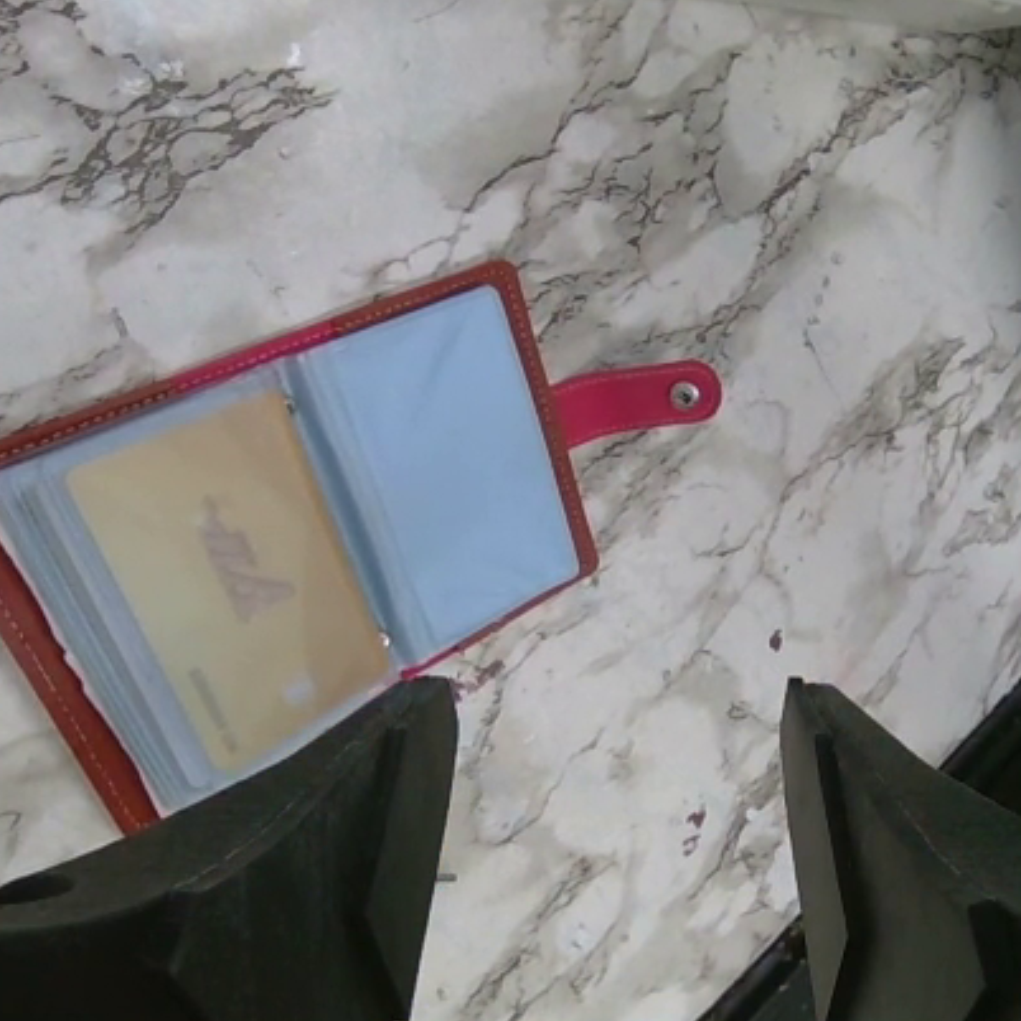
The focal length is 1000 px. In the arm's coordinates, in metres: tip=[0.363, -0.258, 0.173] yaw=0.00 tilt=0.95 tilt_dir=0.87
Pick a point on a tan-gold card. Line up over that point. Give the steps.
Tan-gold card: pixel (209, 521)
Where the gripper would land: (262, 570)
Offset right in the picture ≈ -0.012 m
Offset up in the picture ≈ 0.014 m
Picture right, in the arm's axes = (cos(yaw), sin(yaw)) = (cos(0.00), sin(0.00)) = (1.000, 0.000)
Picture up, in the arm's axes = (-sin(yaw), cos(yaw)) = (0.000, 1.000)
Move = offset right × picture right + offset up × picture up = -0.012 × (1.000, 0.000) + 0.014 × (0.000, 1.000) = (-0.012, 0.014) m
New position = tip + move = (0.363, -0.258) + (-0.012, 0.014) = (0.351, -0.244) m
Length of the move = √((-0.012)² + 0.014²) = 0.018 m
Already lined up (within 0.02 m)? 0.018 < 0.02, so yes
